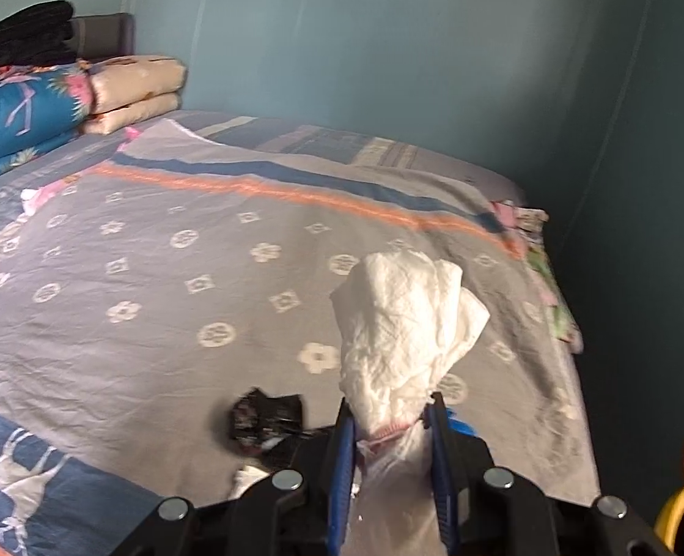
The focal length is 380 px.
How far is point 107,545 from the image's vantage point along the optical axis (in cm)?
20.4

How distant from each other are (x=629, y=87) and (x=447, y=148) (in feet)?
2.929

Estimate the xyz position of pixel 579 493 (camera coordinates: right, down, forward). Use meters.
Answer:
(0.248, 0.227, 0.290)

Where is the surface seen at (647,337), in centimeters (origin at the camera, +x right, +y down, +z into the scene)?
(79.1, 13.9, 73.5)

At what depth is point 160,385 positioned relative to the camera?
1.214ft

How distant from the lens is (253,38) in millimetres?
1545

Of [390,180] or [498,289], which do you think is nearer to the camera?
[498,289]

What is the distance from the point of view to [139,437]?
31.1cm

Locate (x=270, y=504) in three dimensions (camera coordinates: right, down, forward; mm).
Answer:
(-16, 45, 65)

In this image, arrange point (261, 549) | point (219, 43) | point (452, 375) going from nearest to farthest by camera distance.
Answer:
1. point (261, 549)
2. point (452, 375)
3. point (219, 43)

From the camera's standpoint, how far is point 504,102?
1.367 m

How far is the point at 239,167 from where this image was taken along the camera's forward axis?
0.847m

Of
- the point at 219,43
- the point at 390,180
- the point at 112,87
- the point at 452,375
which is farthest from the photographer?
the point at 219,43

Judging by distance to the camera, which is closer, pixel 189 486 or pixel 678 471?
pixel 189 486

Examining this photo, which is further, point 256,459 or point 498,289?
point 498,289

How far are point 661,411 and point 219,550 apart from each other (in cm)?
93.4

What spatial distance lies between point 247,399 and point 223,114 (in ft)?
5.703

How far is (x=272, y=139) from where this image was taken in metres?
1.342

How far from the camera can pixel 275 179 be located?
81.5 centimetres

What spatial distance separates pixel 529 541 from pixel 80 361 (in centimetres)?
47.9

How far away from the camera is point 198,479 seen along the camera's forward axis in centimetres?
28.6

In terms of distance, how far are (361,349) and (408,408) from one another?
0.024 meters

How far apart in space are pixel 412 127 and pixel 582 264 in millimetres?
930
